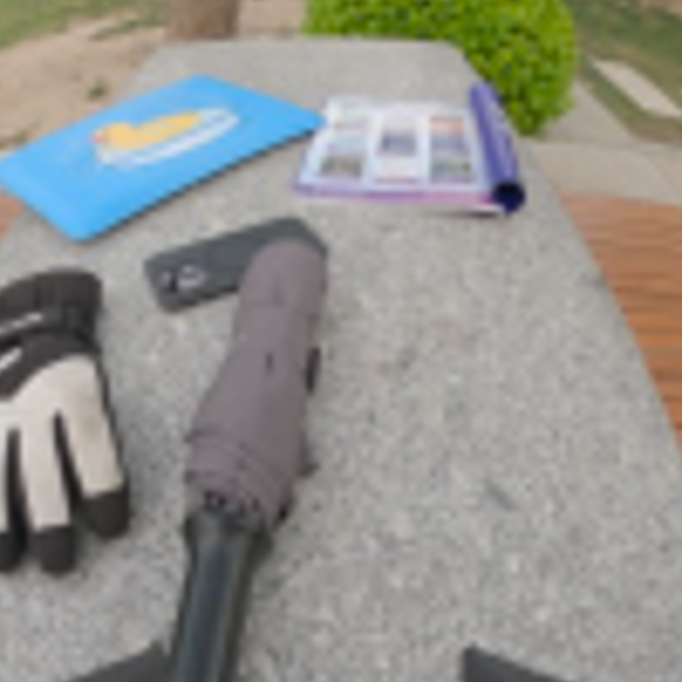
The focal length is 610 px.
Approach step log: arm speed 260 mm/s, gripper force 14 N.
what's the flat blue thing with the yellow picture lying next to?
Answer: a booklet with a purple rolled edge
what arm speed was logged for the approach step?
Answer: 260 mm/s
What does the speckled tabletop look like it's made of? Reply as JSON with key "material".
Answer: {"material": "stone"}
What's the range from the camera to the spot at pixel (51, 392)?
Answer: About 33.1 centimetres from the camera.
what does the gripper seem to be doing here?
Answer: picking up or placing a folded umbrella
